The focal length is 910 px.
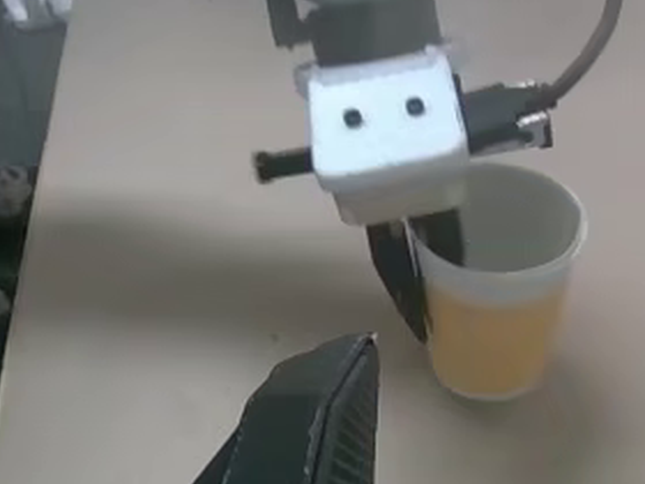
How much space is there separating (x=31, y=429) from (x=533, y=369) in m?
0.208

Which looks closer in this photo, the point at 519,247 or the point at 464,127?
the point at 464,127

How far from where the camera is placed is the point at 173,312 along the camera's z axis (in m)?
0.427

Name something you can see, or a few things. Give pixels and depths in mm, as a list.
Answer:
- paper cup (494, 293): 339 mm

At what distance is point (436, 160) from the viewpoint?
28.8cm

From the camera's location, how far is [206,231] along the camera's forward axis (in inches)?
18.05

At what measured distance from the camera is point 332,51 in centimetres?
31.6

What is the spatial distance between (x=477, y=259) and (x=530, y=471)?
3.67 inches

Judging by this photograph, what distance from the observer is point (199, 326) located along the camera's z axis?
0.423 m

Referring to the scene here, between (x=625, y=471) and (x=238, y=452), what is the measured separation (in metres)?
0.341

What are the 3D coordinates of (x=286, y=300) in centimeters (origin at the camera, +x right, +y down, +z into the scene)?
(-1.5, 2.8, 43.2)

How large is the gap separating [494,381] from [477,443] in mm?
29

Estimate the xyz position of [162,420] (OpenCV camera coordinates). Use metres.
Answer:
(-0.066, 0.075, 0.392)

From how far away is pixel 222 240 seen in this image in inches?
17.88

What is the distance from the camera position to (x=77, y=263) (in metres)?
0.443

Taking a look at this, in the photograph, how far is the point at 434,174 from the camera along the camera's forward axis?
0.291 metres
